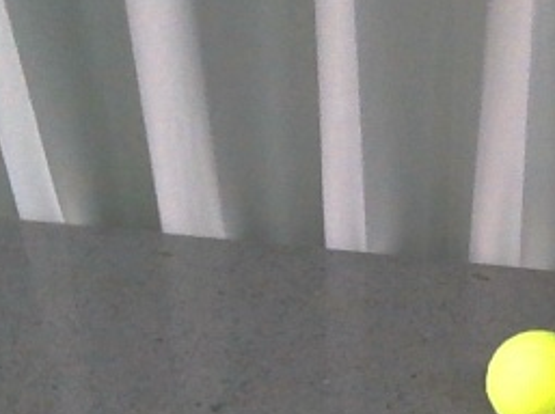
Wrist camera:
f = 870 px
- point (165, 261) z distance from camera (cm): 77.7
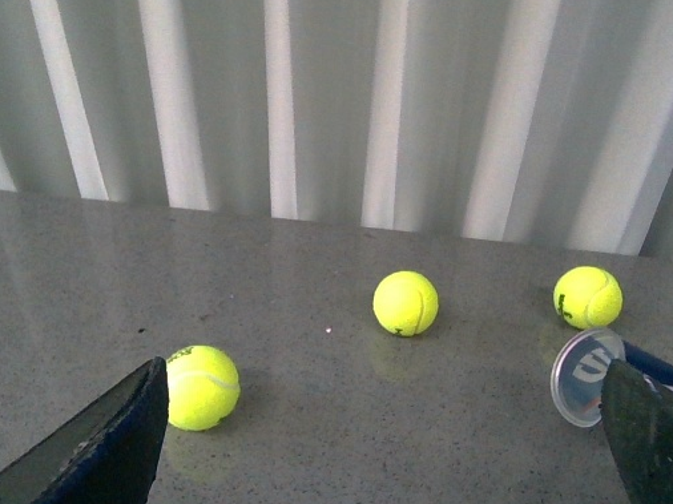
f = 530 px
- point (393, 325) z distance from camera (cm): 53.9
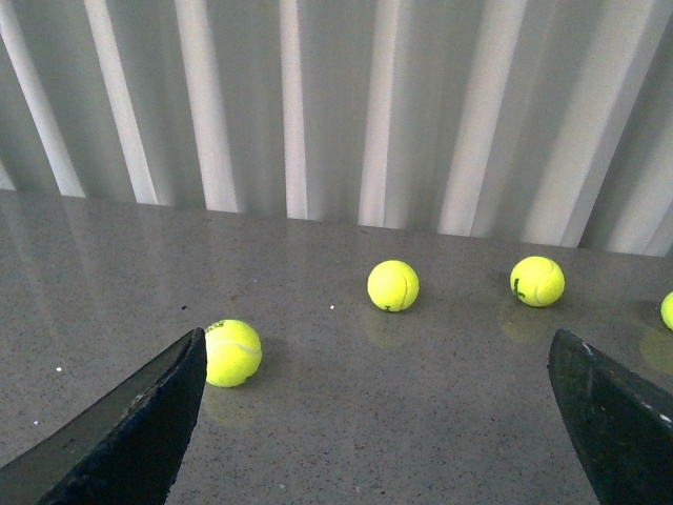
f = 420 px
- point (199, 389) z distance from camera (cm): 9.5
